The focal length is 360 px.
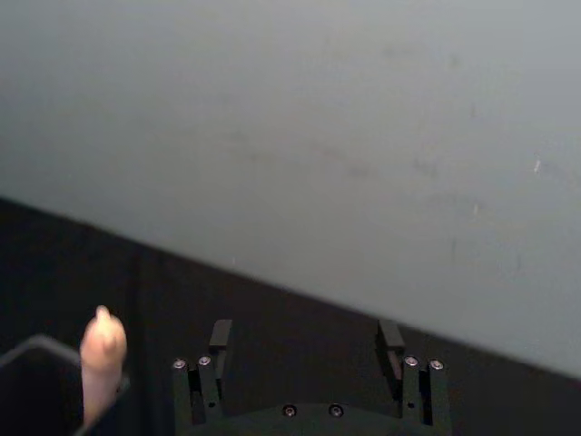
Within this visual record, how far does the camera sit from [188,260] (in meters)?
0.481

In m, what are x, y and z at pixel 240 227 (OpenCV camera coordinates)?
(-0.062, 0.012, 0.456)

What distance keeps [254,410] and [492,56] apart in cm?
36.5

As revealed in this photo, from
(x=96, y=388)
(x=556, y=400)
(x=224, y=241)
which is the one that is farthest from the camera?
(x=224, y=241)

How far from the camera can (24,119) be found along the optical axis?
0.527m

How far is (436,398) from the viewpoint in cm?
12.1

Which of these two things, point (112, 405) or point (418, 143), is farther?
point (418, 143)

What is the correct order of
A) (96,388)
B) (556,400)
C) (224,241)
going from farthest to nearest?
1. (224,241)
2. (556,400)
3. (96,388)

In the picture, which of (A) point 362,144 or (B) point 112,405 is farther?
(A) point 362,144

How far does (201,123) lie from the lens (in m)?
0.423

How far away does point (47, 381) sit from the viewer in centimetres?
19.0

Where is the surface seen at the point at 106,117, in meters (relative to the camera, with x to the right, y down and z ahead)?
(-0.241, -0.133, 0.470)

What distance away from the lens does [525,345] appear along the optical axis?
380 mm

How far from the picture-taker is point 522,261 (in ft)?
1.148

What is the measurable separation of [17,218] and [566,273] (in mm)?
713

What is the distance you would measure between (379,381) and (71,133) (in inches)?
20.11

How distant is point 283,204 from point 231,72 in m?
0.157

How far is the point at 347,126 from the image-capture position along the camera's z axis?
362 mm

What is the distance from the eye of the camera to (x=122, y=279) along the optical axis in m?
0.435

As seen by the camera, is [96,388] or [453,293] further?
[453,293]

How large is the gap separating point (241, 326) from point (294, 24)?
0.313 metres

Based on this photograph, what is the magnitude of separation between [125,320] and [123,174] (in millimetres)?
214

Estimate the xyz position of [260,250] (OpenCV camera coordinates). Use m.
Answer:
(-0.035, 0.041, 0.458)
